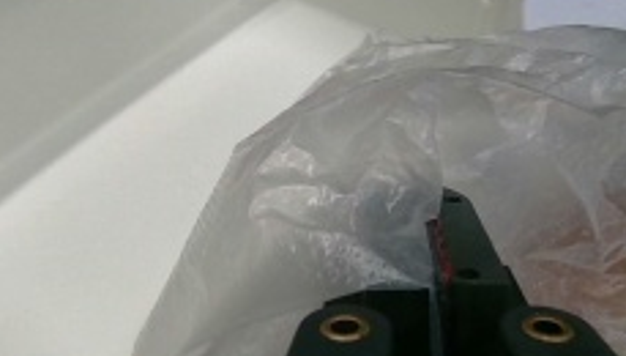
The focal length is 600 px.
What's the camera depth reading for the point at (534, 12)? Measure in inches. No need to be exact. 14
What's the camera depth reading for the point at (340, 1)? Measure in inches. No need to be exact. 14
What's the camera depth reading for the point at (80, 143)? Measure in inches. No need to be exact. 12
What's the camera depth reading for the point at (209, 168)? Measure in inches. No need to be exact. 12
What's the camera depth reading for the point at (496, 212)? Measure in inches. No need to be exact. 6
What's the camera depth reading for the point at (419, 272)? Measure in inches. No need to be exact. 4
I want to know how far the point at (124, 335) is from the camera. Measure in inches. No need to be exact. 10
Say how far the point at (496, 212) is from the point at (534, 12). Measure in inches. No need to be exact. 10
